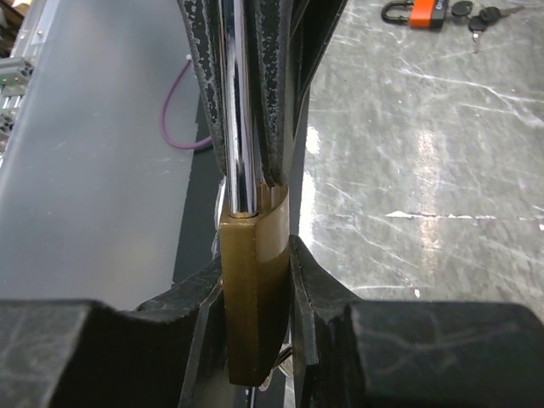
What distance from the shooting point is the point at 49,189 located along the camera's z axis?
532mm

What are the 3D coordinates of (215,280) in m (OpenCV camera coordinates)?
(-0.017, 0.022, 0.092)

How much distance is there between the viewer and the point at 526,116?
375mm

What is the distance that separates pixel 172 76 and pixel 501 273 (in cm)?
52.2

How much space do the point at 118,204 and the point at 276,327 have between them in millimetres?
456

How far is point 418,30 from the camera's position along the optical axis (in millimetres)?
446

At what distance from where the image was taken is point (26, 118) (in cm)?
60.5

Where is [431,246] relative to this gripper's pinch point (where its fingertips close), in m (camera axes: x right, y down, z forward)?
(0.171, 0.029, 0.211)

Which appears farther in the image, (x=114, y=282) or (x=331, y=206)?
(x=114, y=282)

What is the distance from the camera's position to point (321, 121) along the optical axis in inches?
17.42

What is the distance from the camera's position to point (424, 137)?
0.399 metres

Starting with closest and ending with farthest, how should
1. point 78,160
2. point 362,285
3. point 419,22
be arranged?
point 362,285
point 419,22
point 78,160

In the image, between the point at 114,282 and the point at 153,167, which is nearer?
the point at 114,282

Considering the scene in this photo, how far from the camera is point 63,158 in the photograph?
0.546 meters

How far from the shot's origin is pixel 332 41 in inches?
18.83

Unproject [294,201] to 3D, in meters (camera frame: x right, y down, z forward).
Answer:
(0.020, 0.000, 0.418)

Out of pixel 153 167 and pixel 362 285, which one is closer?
pixel 362 285

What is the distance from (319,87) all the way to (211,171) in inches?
7.43

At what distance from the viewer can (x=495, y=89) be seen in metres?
0.394

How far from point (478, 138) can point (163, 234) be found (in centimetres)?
40.8

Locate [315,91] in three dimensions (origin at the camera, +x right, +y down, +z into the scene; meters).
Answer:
(0.052, -0.153, 0.460)

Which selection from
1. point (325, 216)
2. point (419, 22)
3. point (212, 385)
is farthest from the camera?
point (419, 22)

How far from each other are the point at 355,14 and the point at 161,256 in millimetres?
438

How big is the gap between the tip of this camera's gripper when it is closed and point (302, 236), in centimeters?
25.5

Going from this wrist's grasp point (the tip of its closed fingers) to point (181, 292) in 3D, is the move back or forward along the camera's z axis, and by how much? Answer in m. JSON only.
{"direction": "back", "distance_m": 0.066}

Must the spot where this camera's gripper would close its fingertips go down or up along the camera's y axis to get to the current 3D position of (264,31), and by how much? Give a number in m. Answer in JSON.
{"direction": "up", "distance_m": 0.055}

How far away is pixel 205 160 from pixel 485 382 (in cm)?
46.0
